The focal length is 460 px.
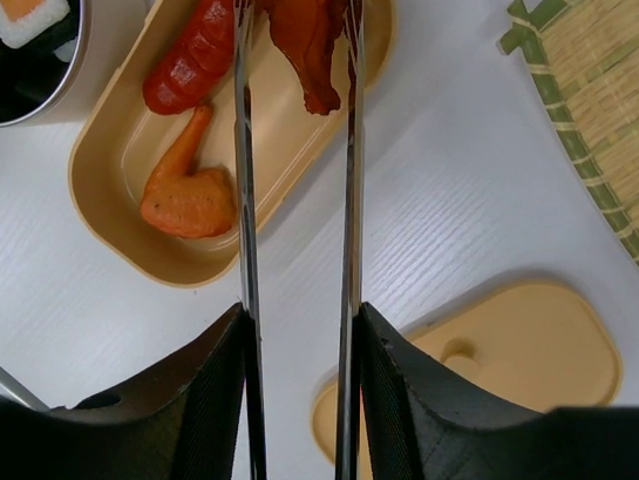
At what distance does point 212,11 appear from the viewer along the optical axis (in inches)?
8.55

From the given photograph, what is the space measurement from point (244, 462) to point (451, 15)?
312 millimetres

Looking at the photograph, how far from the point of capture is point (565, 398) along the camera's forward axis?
0.28 meters

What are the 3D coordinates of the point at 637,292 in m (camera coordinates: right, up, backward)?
(0.178, -0.030, -0.257)

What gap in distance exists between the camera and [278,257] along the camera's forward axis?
0.28 m

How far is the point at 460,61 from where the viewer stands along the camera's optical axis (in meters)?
0.24

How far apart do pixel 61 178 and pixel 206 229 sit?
0.349ft

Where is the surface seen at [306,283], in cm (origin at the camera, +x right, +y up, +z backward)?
(-0.8, -2.7, -28.1)

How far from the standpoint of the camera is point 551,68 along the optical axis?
0.717 feet

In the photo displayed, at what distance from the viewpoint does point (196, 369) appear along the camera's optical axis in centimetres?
8.8

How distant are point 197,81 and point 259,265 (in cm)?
11.1

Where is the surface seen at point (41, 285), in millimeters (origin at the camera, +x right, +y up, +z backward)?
(-188, -31, -304)

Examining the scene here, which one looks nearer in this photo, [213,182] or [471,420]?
[471,420]

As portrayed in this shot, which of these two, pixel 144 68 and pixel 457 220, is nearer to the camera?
pixel 144 68

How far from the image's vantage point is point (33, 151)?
0.28 meters

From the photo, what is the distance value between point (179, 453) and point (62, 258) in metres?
0.28

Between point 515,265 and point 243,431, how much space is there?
0.691ft

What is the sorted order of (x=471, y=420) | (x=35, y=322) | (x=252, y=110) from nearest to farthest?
(x=471, y=420)
(x=252, y=110)
(x=35, y=322)

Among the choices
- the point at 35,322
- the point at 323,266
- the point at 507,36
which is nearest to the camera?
the point at 507,36

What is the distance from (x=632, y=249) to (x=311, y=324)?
0.598 feet

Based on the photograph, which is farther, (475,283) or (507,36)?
(475,283)

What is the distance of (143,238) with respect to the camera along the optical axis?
10.29 inches

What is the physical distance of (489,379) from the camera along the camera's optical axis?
10.94 inches
